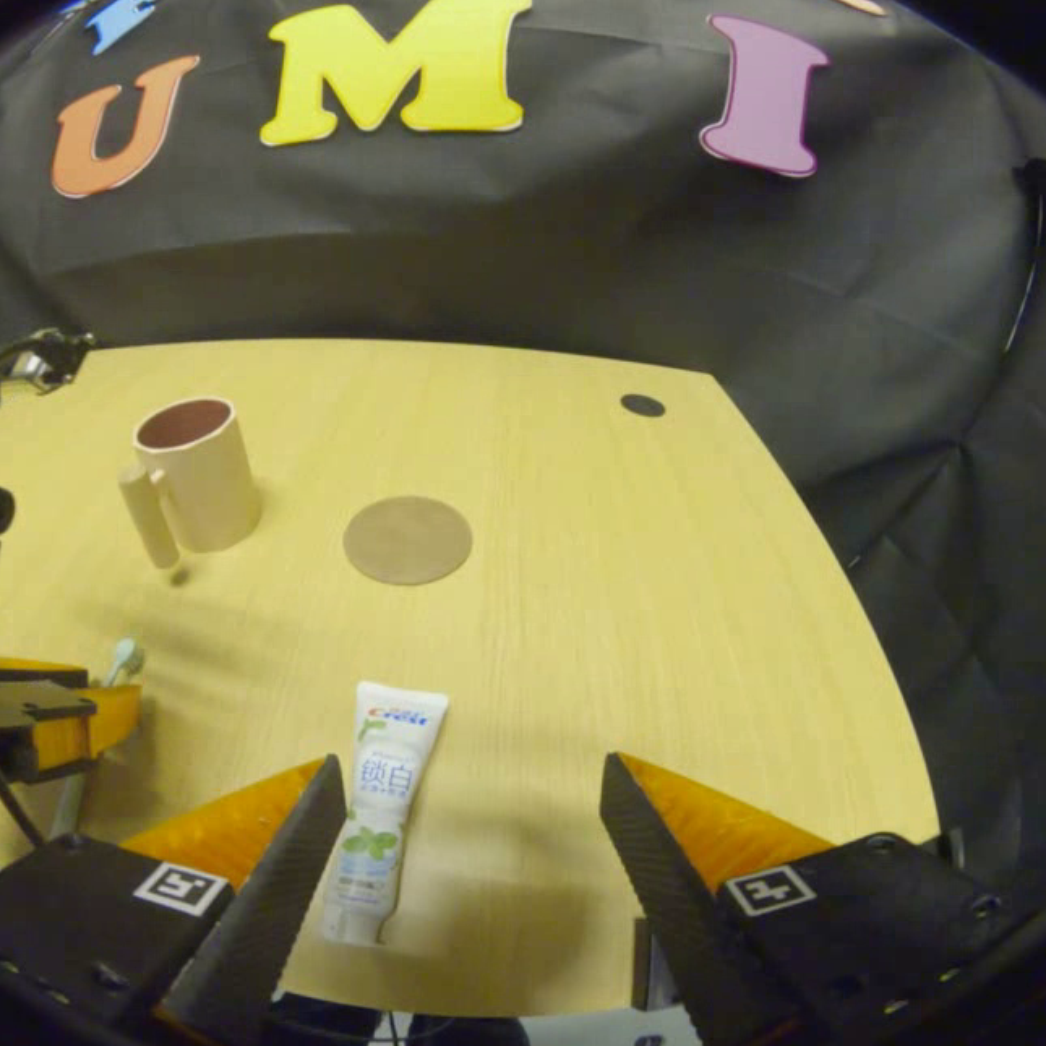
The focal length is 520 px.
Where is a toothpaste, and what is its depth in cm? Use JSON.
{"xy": [396, 711], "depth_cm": 24.8}
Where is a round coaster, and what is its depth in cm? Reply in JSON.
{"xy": [404, 537], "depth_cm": 37.3}
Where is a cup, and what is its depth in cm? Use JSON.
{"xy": [188, 488], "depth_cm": 31.0}
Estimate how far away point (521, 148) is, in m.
0.497
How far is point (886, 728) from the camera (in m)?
0.253
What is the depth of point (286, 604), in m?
0.318
